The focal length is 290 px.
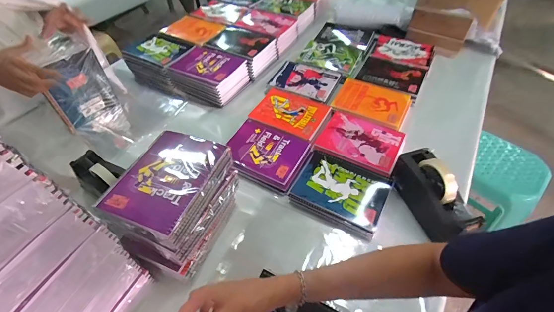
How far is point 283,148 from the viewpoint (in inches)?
28.03

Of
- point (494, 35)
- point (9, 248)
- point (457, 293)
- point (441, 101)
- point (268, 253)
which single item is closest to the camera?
point (9, 248)

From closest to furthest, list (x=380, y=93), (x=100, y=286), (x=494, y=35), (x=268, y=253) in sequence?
(x=100, y=286) → (x=268, y=253) → (x=380, y=93) → (x=494, y=35)

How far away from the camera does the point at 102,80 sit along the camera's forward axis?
79.9cm

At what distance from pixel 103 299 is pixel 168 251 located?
0.112 m

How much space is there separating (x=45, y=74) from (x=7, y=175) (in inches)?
18.83

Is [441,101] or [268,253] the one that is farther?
[441,101]

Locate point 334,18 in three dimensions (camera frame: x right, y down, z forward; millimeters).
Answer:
(227, -541, 1142)

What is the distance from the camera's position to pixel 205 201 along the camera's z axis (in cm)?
50.6

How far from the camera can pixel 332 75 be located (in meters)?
0.880

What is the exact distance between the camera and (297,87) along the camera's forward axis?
84.9 centimetres

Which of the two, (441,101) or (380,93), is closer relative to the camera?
(380,93)

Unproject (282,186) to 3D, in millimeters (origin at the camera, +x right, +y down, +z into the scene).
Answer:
(13, 67, 651)

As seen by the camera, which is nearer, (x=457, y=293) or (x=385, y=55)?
(x=457, y=293)

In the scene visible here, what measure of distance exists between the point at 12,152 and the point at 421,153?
0.655 meters

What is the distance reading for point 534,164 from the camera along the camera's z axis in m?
0.961

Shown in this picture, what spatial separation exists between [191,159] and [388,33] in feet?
3.088

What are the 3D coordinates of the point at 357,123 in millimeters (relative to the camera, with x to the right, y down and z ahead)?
(207, -84, 752)

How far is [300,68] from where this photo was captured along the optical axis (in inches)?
35.34

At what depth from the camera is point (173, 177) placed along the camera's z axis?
1.638 feet

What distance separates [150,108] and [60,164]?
30.5 centimetres

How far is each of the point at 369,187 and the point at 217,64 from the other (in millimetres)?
536

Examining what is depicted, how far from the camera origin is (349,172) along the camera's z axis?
660 mm
